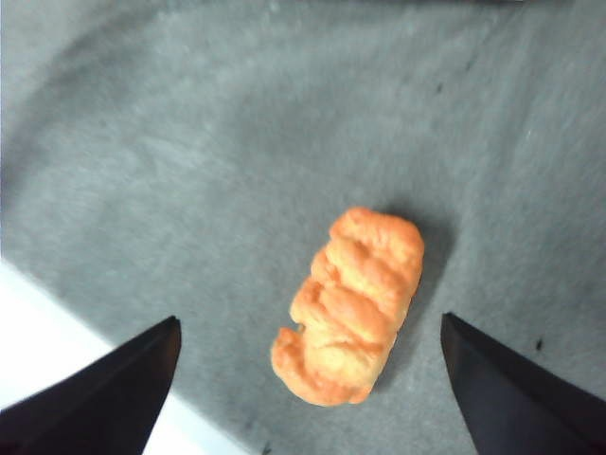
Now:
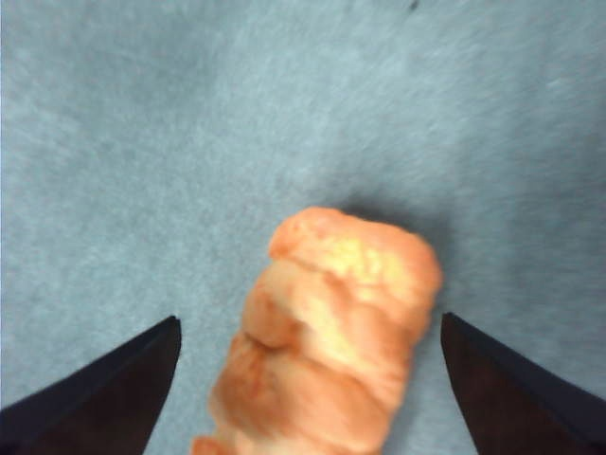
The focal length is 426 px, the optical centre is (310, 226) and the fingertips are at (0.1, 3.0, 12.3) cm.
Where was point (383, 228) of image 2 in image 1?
[392, 219]
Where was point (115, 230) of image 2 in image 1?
[250, 226]
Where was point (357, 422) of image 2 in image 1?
[366, 320]
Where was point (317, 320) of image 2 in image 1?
[348, 265]
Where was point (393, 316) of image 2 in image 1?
[391, 265]
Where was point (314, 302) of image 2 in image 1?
[346, 256]
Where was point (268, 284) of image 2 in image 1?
[326, 249]
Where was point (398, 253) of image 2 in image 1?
[397, 232]
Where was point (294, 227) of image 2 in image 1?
[345, 219]
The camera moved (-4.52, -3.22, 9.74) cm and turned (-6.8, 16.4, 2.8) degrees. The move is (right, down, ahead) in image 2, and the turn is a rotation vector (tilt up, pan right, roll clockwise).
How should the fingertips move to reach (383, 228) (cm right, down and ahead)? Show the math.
Same point in image 1: (392, 219)
Lens distortion: small
Without the rotation = (392, 219) rotated by (6.8, -16.4, -2.8) degrees = (267, 167)
Disparity in x = 267 − 383 = -116 px
Pixels from centre = 267 − 310 = -43 px
Depth = (focal length × move right − pixels from centre × move ahead) / disparity = (426 × (-4.52) − (-43) × 9.74) / (-116) = (-1925.52 − (-418.82)) / (-116) = -1506.7 / (-116) = 13.0 cm
Right of the camera = (x − centre x) × depth / focal length = (383 − 310) × 13.0 / 426 = 2.2 cm
Down from the camera = (y − centre y) × depth / focal length = (228 − 226) × 13.0 / 426 = 0.1 cm
Offset = (right, down, depth) − fingertips = (2.2, 0.1, 13.0) − (0.1, 3.0, 12.3) = (2.1, -2.9, 0.7) cm
Between the fingers? no
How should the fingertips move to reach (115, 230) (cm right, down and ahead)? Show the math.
Same point in image 1: (250, 226)
Lens distortion: small
Without the rotation = (250, 226) rotated by (6.8, -16.4, -2.8) degrees = (114, 179)
Disparity in y = 179 − 230 = -51 px
Pixels from centre = 179 − 226 = -47 px
Depth = (focal length × move down − pixels from centre × move ahead) / disparity = (426 × (-3.22) − (-47) × 9.74) / (-51) = (-1371.72 − (-457.78)) / (-51) = -913.94 / (-51) = 17.9 cm
Right of the camera = (x − centre x) × depth / focal length = (115 − 310) × 17.9 / 426 = -8.2 cm
Down from the camera = (y − centre y) × depth / focal length = (230 − 226) × 17.9 / 426 = 0.2 cm
Offset = (right, down, depth) − fingertips = (-8.2, 0.2, 17.9) − (0.1, 3.0, 12.3) = (-8.3, -2.8, 5.6) cm
Between the fingers? no
